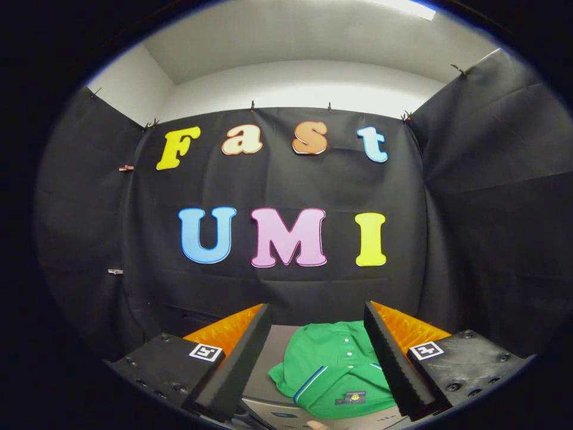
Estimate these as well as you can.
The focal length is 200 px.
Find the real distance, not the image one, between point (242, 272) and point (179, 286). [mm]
368 mm.
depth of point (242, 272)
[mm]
840 mm.
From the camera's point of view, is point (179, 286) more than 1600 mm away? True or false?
False.
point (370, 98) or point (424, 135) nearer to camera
Point (424, 135).
